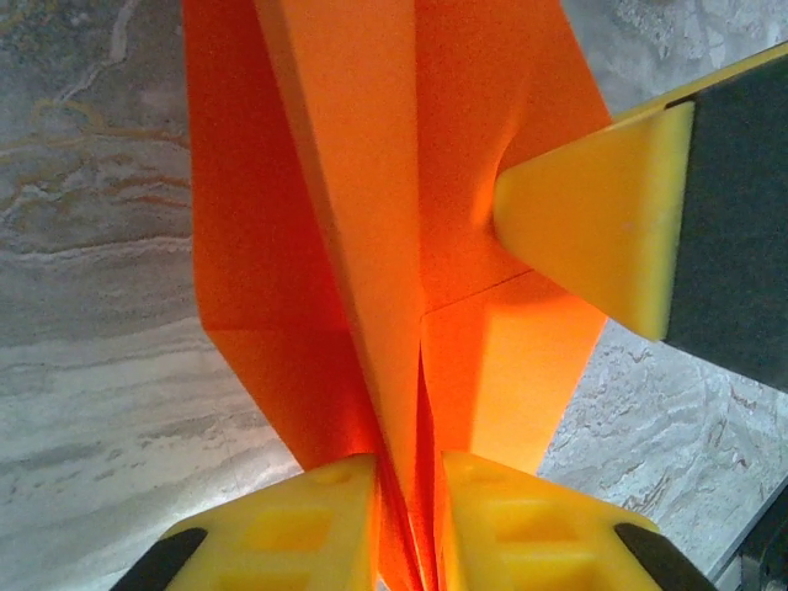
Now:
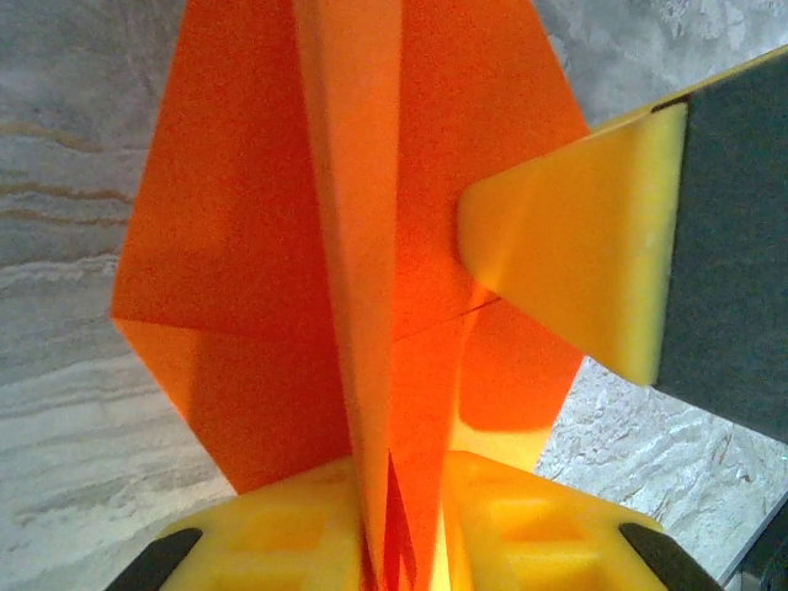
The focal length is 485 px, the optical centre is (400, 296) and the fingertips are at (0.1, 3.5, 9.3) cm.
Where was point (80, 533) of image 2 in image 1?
[182, 458]
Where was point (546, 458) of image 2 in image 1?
[558, 428]
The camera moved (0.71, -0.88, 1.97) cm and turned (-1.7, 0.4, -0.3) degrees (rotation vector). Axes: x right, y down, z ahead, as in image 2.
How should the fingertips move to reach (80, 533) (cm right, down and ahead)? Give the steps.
In image 1: (182, 458)
Lens distortion: small
Corrected for the turn = (182, 458) rotated by (1.7, -0.4, 0.3) degrees = (179, 441)
Disparity in x = 179 - 80 = 99 px
Pixels from centre = 179 - 400 = -221 px
Depth = (focal length * move right - pixels from centre * move ahead) / disparity = (485 * 0.71 - (-221) * 1.97) / 99 = (344.35 - (-435.37)) / 99 = 779.72 / 99 = 7.9 cm
Right of the camera = (x - centre x) * depth / focal length = (80 - 400) * 7.9 / 485 = -5.2 cm
Down from the camera = (y - centre y) * depth / focal length = (533 - 296) * 7.9 / 485 = 3.9 cm
From the fingertips = (right, down, depth) - fingertips = (-5.2, 3.9, 7.9) - (0.1, 3.5, 9.3) = (-5.3, 0.4, -1.4) cm
If I closed now, would that point be between the fingertips? no
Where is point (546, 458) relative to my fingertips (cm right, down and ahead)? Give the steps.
In image 1: (558, 428)
Lens distortion: small
Corrected for the turn = (558, 428) rotated by (1.7, -0.4, 0.3) degrees = (552, 413)
Disparity in y = 413 - 458 = -45 px
Pixels from centre = 413 - 296 = 117 px
Depth = (focal length * move down - pixels from centre * move ahead) / disparity = (485 * (-0.88) - 117 * 1.97) / (-45) = (-426.8 - 230.49) / (-45) = -657.29 / (-45) = 14.6 cm
Right of the camera = (x - centre x) * depth / focal length = (546 - 400) * 14.6 / 485 = 4.4 cm
Down from the camera = (y - centre y) * depth / focal length = (458 - 296) * 14.6 / 485 = 4.9 cm
From the fingertips = (right, down, depth) - fingertips = (4.4, 4.9, 14.6) - (0.1, 3.5, 9.3) = (4.3, 1.4, 5.3) cm
If I closed now, would that point be between the fingertips? no
